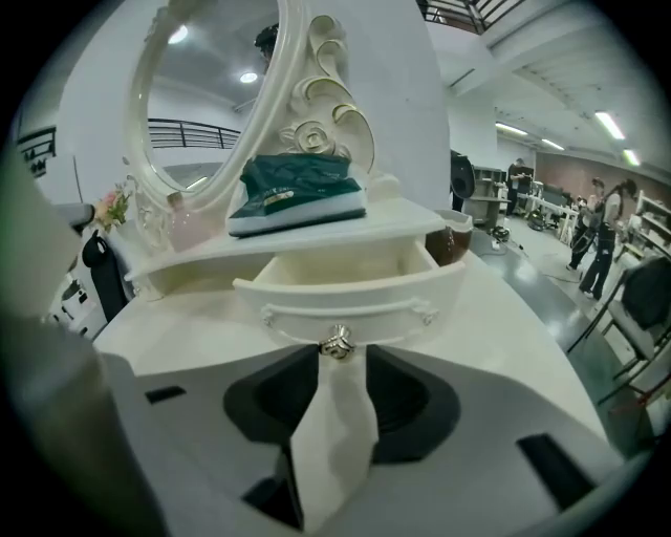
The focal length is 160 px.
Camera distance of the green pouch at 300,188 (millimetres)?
142 mm.

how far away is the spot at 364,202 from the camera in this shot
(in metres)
0.147 m.

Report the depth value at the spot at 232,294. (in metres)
0.236 m.

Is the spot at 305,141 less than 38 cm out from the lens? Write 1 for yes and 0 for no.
1

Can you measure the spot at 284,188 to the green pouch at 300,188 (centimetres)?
1.5 cm.

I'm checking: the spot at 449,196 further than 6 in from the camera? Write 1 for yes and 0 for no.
1

